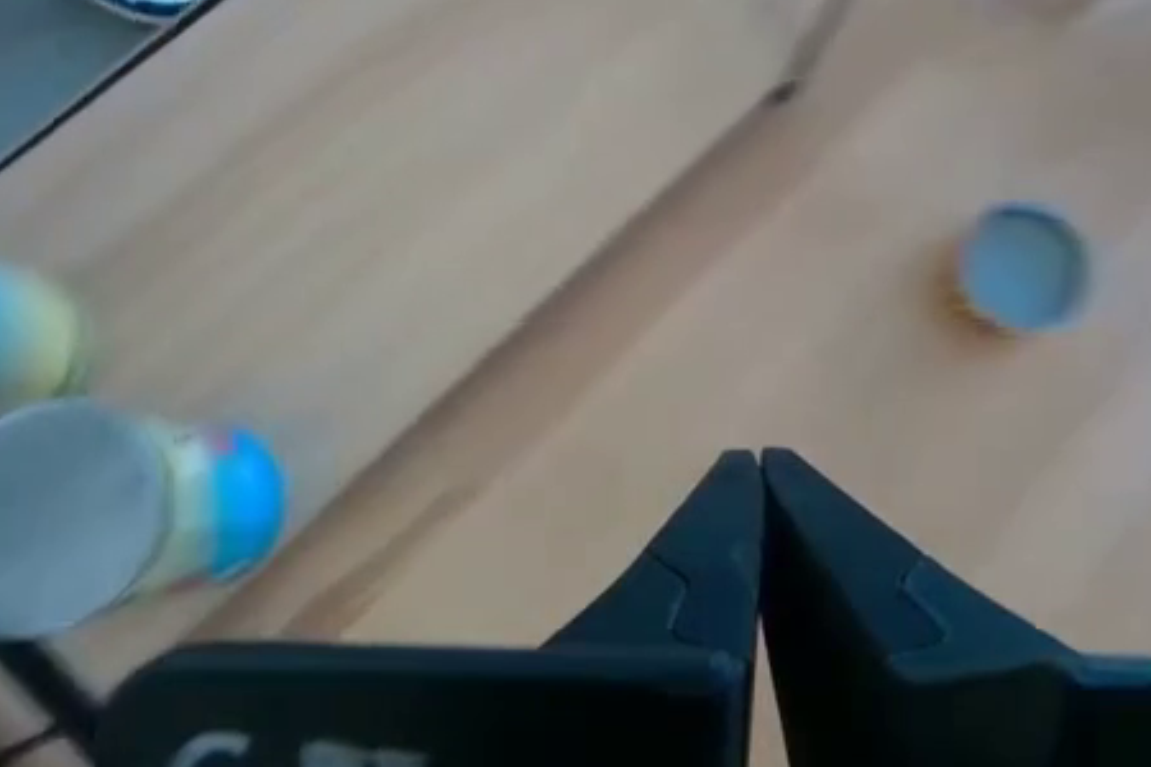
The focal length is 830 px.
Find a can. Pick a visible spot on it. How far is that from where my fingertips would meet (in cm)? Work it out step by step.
Where the fingertips would meet: at (751, 485), depth: about 11.0 cm
Can: at (85, 507), depth: about 23.6 cm
Ahead = object depth - fingertip depth = 23.6 - 11.0 = 12.6 cm
Right of the fingertips: about -18.0 cm
Down from the fingertips: about 2.9 cm
Total distance = sqrt(ahead^2 + right^2 + down^2) = sqrt(12.6^2 + (-18.0)^2 + 2.9^2) = 22.2 cm
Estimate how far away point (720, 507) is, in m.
0.085
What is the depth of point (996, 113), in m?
0.438
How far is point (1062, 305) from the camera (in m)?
0.394
